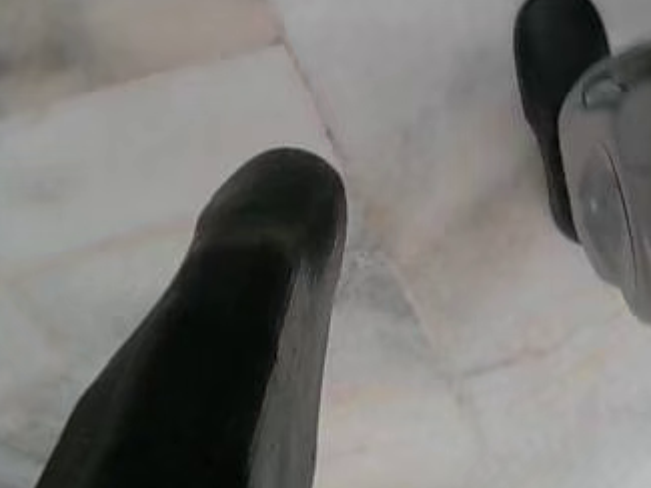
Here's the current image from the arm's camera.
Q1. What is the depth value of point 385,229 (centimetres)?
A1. roughly 61.4 cm

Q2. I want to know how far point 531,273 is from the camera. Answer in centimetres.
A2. roughly 60.4 cm

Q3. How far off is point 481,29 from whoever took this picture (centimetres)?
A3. roughly 56.7 cm

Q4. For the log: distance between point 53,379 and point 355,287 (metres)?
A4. roughly 0.256 m

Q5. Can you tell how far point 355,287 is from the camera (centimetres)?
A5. roughly 63.2 cm

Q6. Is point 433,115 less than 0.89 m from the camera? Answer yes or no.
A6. yes

